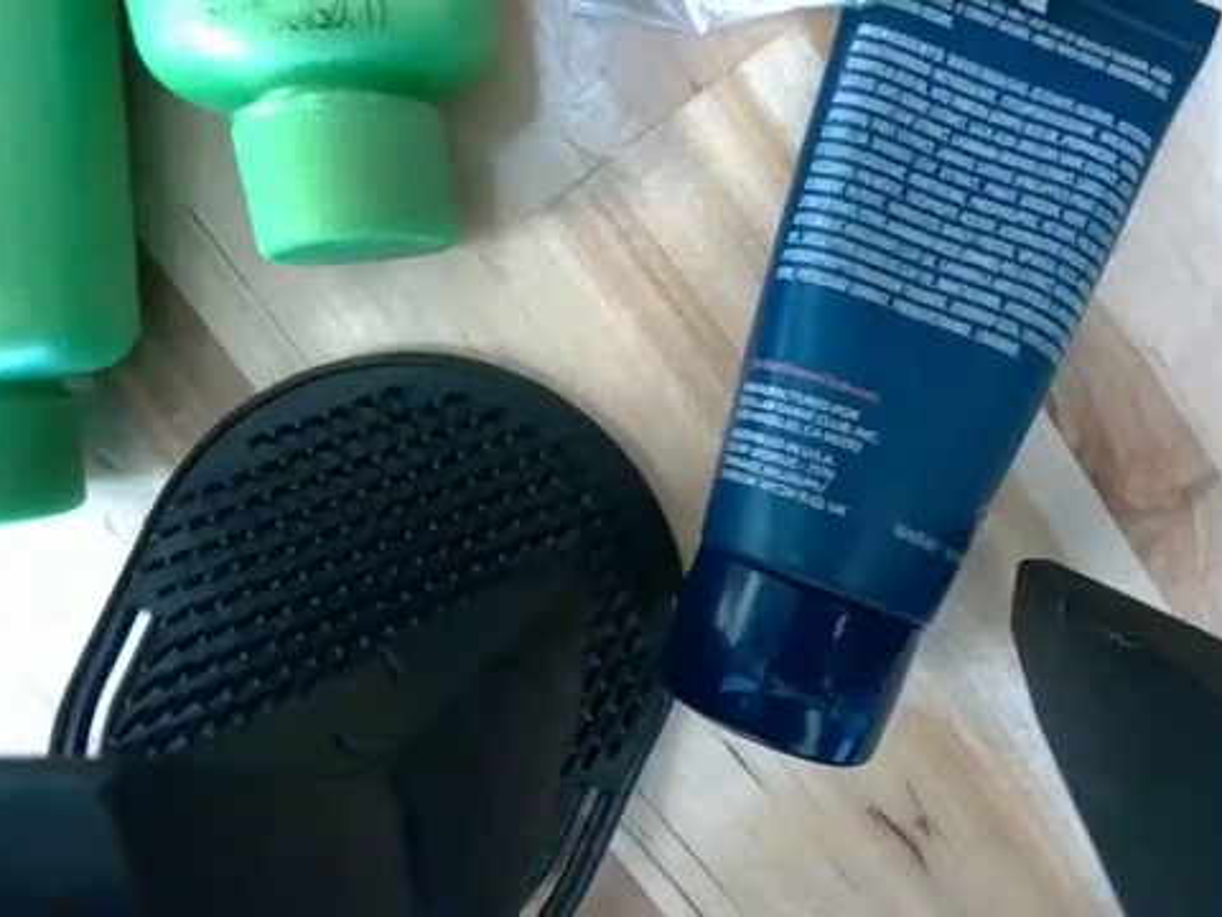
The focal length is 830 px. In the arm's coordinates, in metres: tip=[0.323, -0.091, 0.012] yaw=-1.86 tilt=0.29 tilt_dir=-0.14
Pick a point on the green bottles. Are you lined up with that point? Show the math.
Green bottles: at (11, 255)
Where the gripper would land: (804, 610)
Gap right in the picture ≈ -0.088 m
Gap up in the picture ≈ 0.044 m
Picture right, in the arm's axes = (cos(yaw), sin(yaw)) = (cos(-1.86), sin(-1.86)) = (-0.285, -0.958)
Picture up, in the arm's axes = (-sin(yaw), cos(yaw)) = (0.958, -0.285)
Move = gap right * picture right + gap up * picture up = -0.088 * (-0.285, -0.958) + 0.044 * (0.958, -0.285) = (0.067, 0.072) m
New position = tip + move = (0.323, -0.091) + (0.067, 0.072) = (0.390, -0.019) m
Distance to move = sqrt(0.067^2 + 0.072^2) = 0.098 m
Lined up (within 0.02 m)? 0.098 >= 0.02, so no
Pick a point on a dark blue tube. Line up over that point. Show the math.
Dark blue tube: at (930, 332)
Where the gripper would land: (804, 610)
Gap right in the picture ≈ 0.015 m
Gap up in the picture ≈ 0.035 m
Picture right, in the arm's axes = (cos(yaw), sin(yaw)) = (cos(-1.86), sin(-1.86)) = (-0.285, -0.958)
Picture up, in the arm's axes = (-sin(yaw), cos(yaw)) = (0.958, -0.285)
Move = gap right * picture right + gap up * picture up = 0.015 * (-0.285, -0.958) + 0.035 * (0.958, -0.285) = (0.029, -0.024) m
New position = tip + move = (0.323, -0.091) + (0.029, -0.024) = (0.352, -0.115) m
Distance to move = sqrt(0.029^2 + (-0.024)^2) = 0.038 m
Lined up before the move (within 0.02 m)? 0.038 >= 0.02, so no
